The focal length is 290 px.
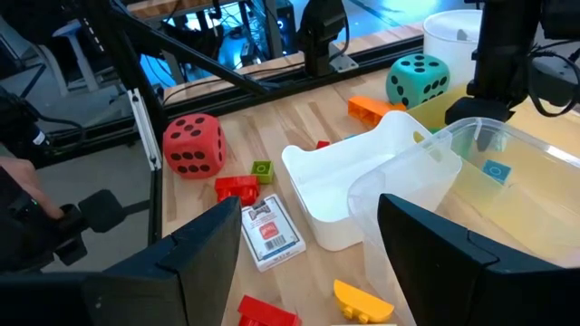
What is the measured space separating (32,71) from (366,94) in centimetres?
385.1

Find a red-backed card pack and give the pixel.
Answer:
(270, 232)

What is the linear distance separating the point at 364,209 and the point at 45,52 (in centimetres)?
203.5

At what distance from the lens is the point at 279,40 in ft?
5.508

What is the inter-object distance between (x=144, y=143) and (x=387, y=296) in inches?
18.26

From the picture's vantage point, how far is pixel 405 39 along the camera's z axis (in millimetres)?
733

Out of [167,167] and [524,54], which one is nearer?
[524,54]

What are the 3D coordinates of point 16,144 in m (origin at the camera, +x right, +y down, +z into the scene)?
(-0.518, -0.032, 0.558)

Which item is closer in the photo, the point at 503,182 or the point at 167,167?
the point at 503,182

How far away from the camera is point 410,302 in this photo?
87 millimetres

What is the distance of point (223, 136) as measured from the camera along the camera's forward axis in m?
0.520

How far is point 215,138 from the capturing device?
0.474 metres

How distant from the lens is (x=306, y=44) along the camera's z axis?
1.992 feet

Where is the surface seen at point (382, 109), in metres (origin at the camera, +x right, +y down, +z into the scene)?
(0.166, -0.092, 0.520)

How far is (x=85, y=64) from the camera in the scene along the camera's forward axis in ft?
5.317

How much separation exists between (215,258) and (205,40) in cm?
203.0

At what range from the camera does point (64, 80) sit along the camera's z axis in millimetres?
1708

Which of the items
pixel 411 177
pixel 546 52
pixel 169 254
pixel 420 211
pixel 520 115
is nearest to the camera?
pixel 169 254
